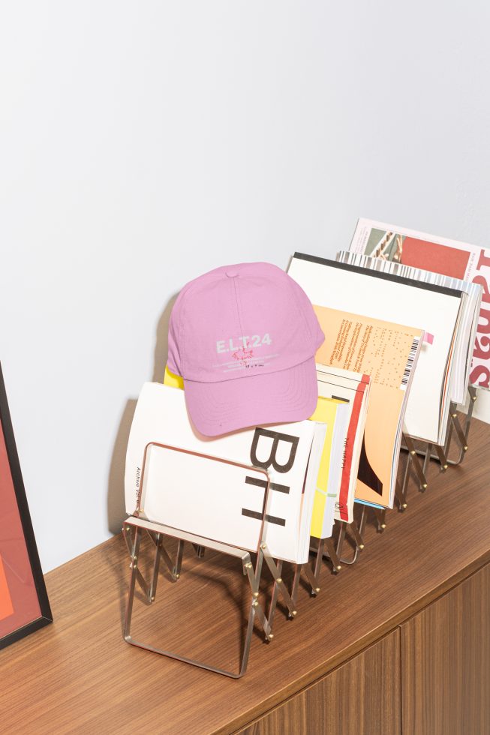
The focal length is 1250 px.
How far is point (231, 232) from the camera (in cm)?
165.9
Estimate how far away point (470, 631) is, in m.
1.673
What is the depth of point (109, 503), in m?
1.639
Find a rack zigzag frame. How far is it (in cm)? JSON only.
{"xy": [263, 551], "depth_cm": 144.1}
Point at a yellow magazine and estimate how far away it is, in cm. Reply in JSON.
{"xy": [323, 469], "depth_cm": 148.3}
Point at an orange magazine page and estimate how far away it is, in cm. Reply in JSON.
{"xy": [386, 387], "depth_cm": 157.7}
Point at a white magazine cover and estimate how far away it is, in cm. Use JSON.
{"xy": [223, 483], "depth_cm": 145.4}
